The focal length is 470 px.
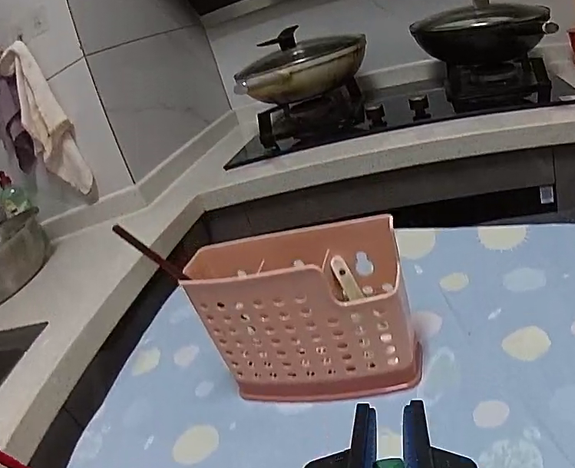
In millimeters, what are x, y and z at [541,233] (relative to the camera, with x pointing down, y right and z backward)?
(-8, 310, -527)

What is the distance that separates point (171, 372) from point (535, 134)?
0.679 m

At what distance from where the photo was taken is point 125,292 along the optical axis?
706 mm

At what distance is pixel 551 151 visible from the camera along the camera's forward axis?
2.424 ft

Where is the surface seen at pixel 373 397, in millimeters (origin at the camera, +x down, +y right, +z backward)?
(148, 76, -409)

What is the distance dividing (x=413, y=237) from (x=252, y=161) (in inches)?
19.76

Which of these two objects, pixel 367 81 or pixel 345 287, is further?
pixel 367 81

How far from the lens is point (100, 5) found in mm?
926

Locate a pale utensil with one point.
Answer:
(342, 278)

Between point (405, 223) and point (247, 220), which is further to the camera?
point (247, 220)

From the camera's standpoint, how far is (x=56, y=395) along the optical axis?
0.535m

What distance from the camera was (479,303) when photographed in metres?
0.469

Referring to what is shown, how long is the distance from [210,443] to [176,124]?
91.8 cm

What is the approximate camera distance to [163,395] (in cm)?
51.5

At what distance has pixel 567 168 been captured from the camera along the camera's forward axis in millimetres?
744

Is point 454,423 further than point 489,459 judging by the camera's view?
Yes

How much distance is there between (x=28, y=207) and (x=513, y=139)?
109.1cm

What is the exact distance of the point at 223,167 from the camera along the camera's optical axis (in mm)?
1036
